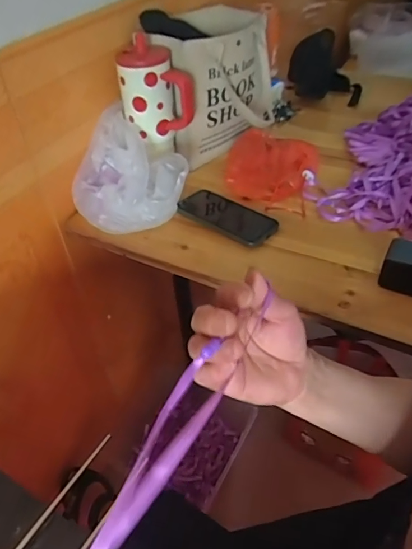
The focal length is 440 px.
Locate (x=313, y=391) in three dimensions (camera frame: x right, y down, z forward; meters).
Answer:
(0.093, 0.101, 0.380)

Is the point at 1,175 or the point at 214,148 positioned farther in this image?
the point at 214,148

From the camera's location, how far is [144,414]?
1.227m

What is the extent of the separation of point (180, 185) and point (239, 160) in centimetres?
16.7

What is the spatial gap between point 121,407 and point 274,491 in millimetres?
439

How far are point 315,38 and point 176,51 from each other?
54.1cm

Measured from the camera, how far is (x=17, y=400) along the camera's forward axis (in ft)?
2.857

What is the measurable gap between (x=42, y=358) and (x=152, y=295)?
0.468 m

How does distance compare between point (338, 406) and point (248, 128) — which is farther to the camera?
point (248, 128)

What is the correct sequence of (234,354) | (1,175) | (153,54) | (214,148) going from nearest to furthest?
(234,354) < (1,175) < (153,54) < (214,148)

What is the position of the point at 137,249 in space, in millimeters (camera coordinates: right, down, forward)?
(-109, -39, 700)

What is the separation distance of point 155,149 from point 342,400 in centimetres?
54.0

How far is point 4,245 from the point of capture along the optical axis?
686 mm

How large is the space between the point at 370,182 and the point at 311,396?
501 millimetres

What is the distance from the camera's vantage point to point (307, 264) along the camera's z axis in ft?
2.122

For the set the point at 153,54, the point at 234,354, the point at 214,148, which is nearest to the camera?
the point at 234,354

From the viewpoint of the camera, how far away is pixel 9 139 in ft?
2.116

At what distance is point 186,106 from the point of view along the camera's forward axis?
76.7 cm

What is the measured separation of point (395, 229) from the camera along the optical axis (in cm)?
67.7

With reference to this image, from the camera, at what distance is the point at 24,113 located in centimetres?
64.6

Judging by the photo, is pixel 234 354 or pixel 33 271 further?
pixel 33 271

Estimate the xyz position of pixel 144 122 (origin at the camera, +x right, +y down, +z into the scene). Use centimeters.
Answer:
(-10.4, -25.7, 74.9)

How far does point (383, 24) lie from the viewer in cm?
185.0
